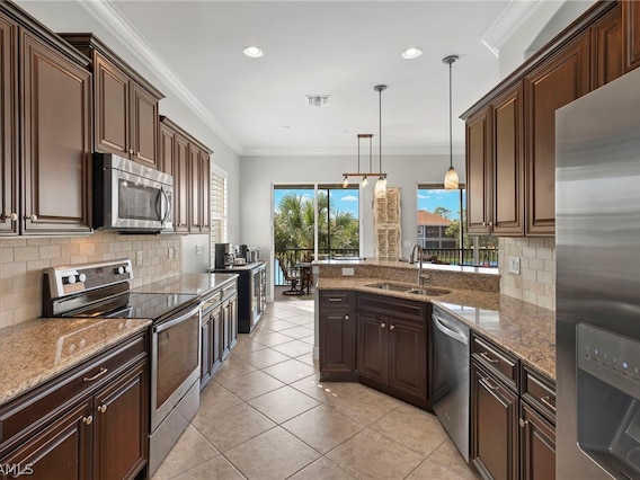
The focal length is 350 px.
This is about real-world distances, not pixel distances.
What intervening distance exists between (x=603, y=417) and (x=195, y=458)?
2.20m

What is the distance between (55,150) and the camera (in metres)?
1.68

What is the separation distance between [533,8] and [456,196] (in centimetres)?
504

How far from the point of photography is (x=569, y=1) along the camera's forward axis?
219 centimetres

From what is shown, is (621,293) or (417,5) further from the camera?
(417,5)

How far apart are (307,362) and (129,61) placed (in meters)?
3.38

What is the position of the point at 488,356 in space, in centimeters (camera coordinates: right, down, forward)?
(89, 62, 186)

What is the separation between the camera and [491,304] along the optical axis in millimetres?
2497

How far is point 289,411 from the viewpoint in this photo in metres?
2.80

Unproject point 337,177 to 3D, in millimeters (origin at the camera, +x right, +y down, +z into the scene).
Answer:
(345, -1248, 6956)

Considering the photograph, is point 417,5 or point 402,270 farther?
point 402,270

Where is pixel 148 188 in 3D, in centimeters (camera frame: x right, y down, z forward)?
(-122, -36, 245)

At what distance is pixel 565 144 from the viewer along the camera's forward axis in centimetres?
103

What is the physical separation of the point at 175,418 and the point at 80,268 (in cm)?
116

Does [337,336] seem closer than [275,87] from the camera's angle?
Yes

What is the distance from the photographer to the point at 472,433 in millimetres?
2052

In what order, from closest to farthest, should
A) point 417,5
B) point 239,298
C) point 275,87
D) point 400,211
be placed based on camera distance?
1. point 417,5
2. point 275,87
3. point 239,298
4. point 400,211

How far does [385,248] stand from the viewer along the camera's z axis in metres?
6.86

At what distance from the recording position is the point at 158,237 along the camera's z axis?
3431mm

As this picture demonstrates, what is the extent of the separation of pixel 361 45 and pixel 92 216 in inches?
100

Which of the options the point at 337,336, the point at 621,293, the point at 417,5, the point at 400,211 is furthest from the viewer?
the point at 400,211

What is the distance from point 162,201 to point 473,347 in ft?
7.78

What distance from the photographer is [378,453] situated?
2.28 meters
